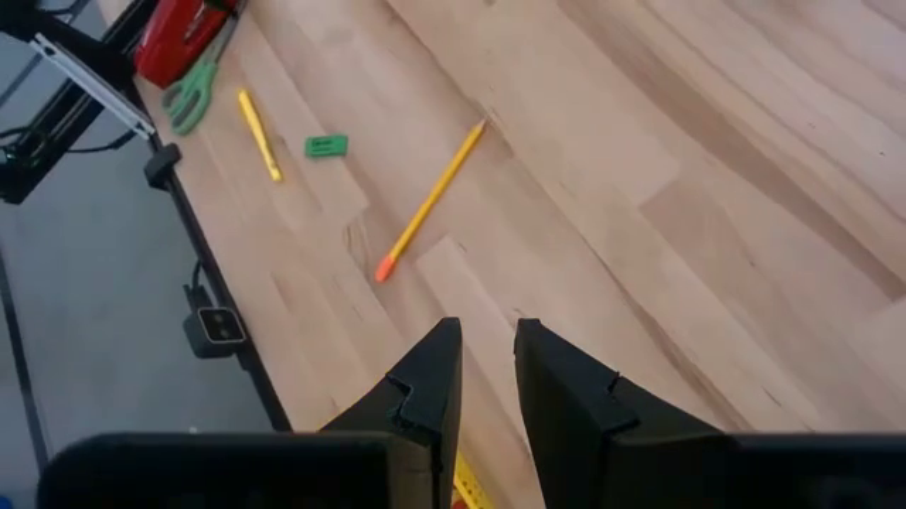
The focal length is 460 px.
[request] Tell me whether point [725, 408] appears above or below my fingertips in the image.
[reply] Below.
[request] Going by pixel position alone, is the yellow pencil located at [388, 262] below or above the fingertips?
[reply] Above.
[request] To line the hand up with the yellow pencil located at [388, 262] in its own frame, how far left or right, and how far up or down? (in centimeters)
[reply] 6.8 centimeters to the left, then 10.2 centimeters down.
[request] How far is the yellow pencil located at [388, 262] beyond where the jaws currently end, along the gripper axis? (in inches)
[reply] ~12.3 inches.
